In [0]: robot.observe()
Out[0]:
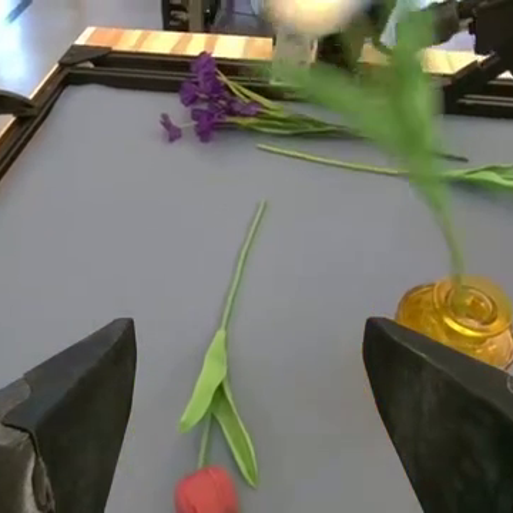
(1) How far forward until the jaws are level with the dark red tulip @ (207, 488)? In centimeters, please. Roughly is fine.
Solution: About 12cm
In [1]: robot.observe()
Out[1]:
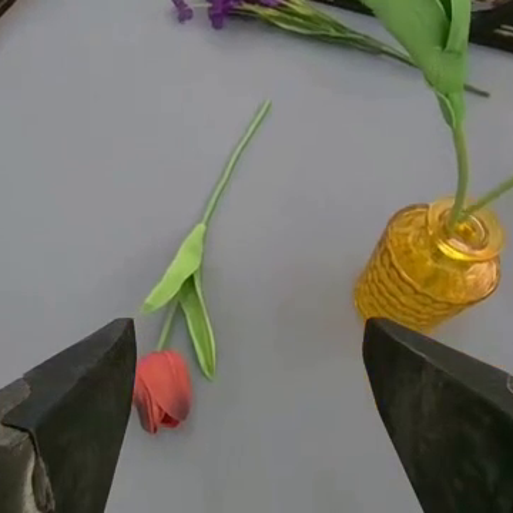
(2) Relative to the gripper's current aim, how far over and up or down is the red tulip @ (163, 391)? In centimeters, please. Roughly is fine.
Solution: Left: 4cm, down: 11cm
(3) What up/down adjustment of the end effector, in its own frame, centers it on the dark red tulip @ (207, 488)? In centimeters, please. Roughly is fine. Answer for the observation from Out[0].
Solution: Down: 17cm
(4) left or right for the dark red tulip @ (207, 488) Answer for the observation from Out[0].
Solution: Left
